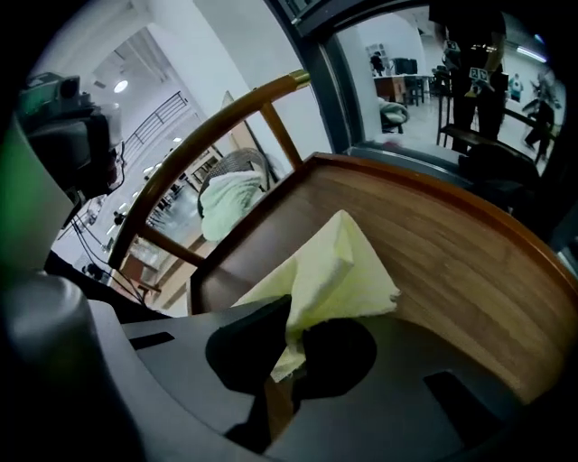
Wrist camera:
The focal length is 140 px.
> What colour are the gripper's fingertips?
The gripper's fingertips are black.
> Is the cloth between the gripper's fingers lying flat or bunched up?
Bunched up
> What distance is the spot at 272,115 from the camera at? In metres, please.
Around 0.150 m.
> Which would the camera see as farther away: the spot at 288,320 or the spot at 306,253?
The spot at 306,253.
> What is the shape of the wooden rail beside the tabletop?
The wooden rail has a curved shape.
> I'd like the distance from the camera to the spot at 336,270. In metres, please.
Around 0.100 m.
